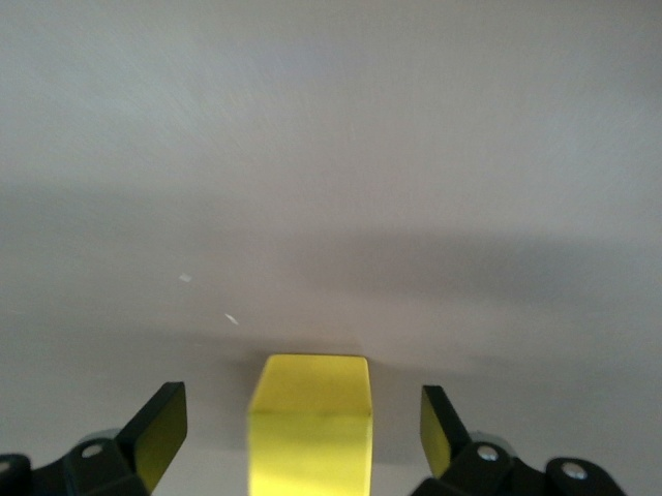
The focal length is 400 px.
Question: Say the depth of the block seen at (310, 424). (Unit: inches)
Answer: About 5.9 inches.

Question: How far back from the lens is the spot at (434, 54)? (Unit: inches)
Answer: About 6.8 inches.

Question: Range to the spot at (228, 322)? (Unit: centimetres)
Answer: About 19.9 centimetres.

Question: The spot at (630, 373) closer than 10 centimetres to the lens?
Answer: Nope.

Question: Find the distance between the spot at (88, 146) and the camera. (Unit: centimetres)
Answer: About 18.4 centimetres.

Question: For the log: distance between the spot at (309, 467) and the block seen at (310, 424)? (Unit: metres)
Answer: About 0.017 metres.

